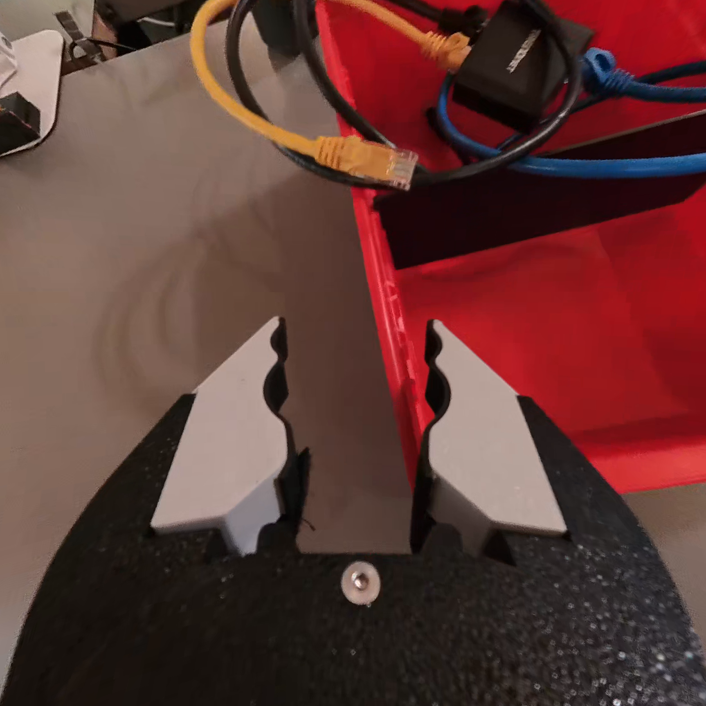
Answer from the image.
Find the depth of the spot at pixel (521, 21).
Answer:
Looks like 17.0 cm.
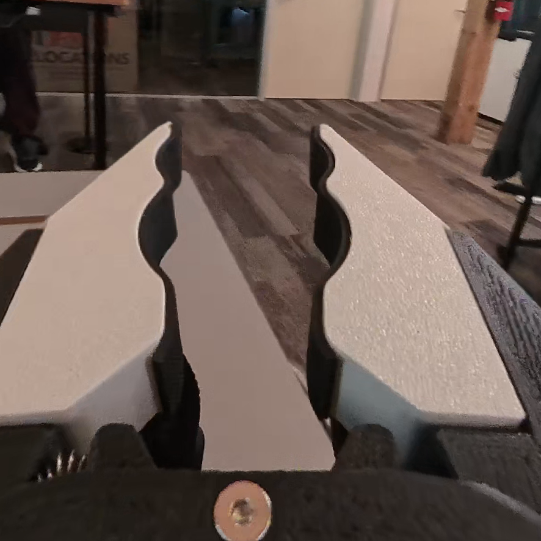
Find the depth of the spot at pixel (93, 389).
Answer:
Looks like 7.0 cm.
